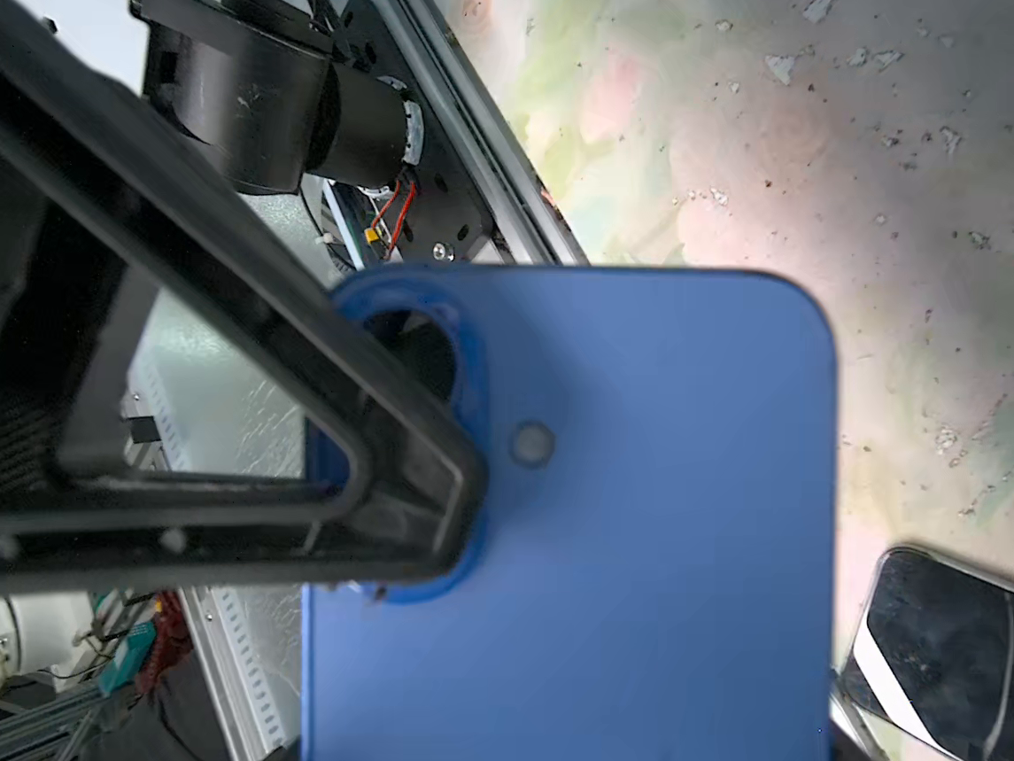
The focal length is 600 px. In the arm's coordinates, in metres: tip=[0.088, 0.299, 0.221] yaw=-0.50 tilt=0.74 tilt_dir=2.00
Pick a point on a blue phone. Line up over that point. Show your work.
Blue phone: at (568, 637)
Spot straight below the gripper: (553, 755)
Gap right in the picture ~ 0.009 m
Gap up in the picture ~ 0.022 m
Picture right, in the arm's axes = (cos(yaw), sin(yaw)) = (cos(-0.50), sin(-0.50)) = (0.878, -0.479)
Picture up, in the arm's axes = (-sin(yaw), cos(yaw)) = (0.479, 0.878)
Move = gap right * picture right + gap up * picture up = 0.009 * (0.878, -0.479) + 0.022 * (0.479, 0.878) = (0.018, 0.015) m
Target = tip + move = (0.088, 0.299) + (0.018, 0.015) = (0.106, 0.314) m
Length of the move = sqrt(0.018**2 + 0.015**2) = 0.023 m
Lined up already (within 0.02 m)? 0.023 >= 0.02, so no
